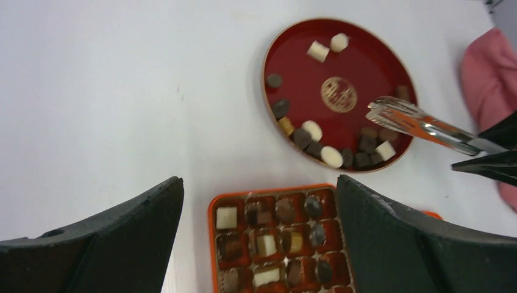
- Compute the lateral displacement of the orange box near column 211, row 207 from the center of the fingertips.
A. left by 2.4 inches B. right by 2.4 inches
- A.
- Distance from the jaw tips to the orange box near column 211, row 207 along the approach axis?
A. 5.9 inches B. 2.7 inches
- B.
